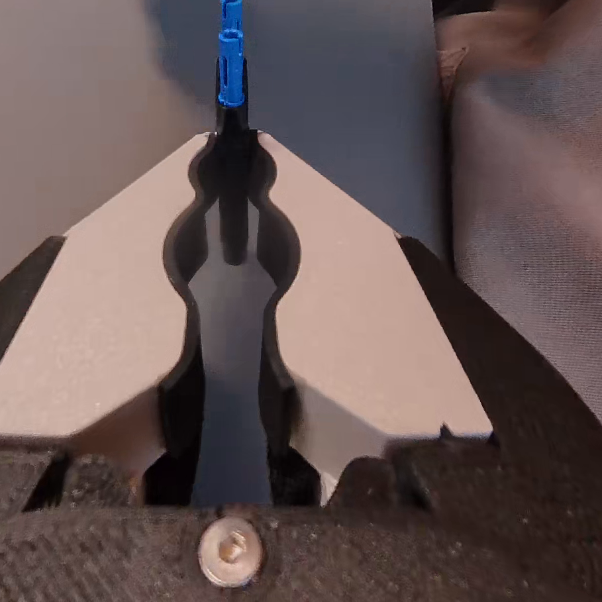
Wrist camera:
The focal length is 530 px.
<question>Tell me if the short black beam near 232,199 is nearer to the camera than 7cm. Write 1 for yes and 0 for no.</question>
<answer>0</answer>
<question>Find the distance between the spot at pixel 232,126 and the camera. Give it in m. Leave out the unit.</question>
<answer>0.120</answer>
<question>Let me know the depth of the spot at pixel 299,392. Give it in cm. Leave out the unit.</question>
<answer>7.4</answer>
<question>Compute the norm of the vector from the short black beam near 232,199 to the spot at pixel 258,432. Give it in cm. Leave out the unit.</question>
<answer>7.7</answer>
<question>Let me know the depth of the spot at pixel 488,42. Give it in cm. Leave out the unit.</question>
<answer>29.7</answer>
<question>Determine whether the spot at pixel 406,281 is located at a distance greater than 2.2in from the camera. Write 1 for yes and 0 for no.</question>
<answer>1</answer>
